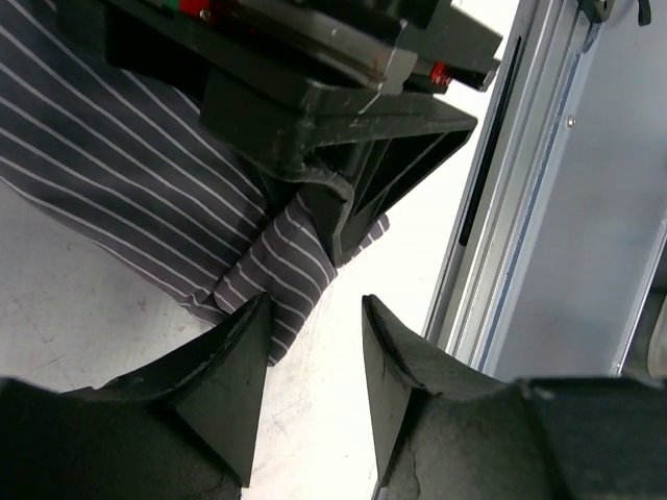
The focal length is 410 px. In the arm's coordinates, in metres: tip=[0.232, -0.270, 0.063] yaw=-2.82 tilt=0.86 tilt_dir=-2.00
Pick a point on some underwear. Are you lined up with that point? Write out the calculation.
Underwear: at (126, 177)
Where the gripper would land if lowered vertically: (296, 290)
Error right in the picture ~ -0.050 m
Error up in the picture ~ 0.044 m
Picture right, in the arm's axes = (cos(yaw), sin(yaw)) = (cos(-2.82), sin(-2.82)) = (-0.949, -0.316)
Picture up, in the arm's axes = (-sin(yaw), cos(yaw)) = (0.316, -0.949)
Move = error right * picture right + error up * picture up = -0.050 * (-0.949, -0.316) + 0.044 * (0.316, -0.949) = (0.061, -0.026) m
New position = tip + move = (0.232, -0.270) + (0.061, -0.026) = (0.293, -0.296) m
Length of the move = sqrt(0.061**2 + (-0.026)**2) = 0.066 m
Lined up (within 0.02 m)? 0.066 >= 0.02, so no
